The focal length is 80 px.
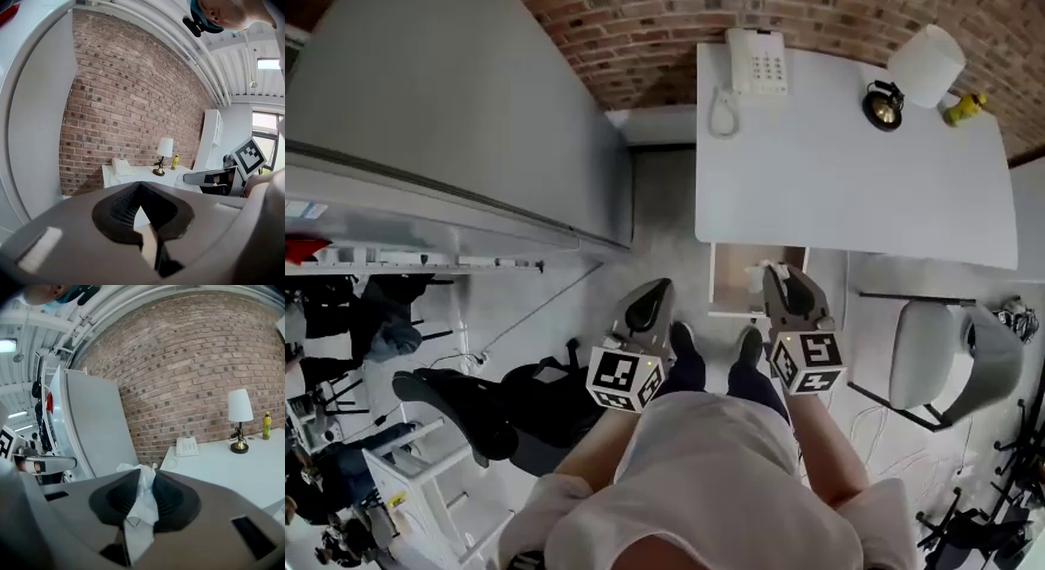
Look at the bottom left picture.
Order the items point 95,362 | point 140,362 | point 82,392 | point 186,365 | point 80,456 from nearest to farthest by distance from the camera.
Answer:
point 80,456 → point 82,392 → point 186,365 → point 140,362 → point 95,362

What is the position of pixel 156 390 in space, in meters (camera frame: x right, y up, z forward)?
(0.125, 0.341, 0.715)

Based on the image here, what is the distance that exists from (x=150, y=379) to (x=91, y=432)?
25.70 inches

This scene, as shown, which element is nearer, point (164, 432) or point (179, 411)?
point (179, 411)

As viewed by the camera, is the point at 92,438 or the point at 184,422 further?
the point at 184,422

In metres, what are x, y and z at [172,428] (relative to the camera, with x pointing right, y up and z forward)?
(0.272, -0.008, 0.738)

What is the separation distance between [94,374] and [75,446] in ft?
3.562

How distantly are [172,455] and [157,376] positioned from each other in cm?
69.2

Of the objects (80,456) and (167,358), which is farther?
(167,358)

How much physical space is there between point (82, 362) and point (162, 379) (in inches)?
58.61

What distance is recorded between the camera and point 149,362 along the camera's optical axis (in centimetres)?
67.5

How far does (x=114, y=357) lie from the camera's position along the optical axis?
812 millimetres

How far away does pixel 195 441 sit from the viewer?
0.601 metres

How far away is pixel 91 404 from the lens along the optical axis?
540 mm

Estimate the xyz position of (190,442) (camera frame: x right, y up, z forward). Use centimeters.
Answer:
(38.9, -12.1, 61.3)

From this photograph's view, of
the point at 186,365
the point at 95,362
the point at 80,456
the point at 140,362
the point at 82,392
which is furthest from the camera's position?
the point at 95,362

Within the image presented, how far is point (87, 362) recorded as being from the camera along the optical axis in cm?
103.2

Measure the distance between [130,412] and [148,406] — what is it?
8.74 inches

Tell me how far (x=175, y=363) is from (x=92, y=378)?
68.2 cm

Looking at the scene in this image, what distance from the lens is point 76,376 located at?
0.434 meters

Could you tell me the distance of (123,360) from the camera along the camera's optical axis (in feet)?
2.553

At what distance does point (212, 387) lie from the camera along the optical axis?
508 millimetres

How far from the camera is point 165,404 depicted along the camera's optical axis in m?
0.714
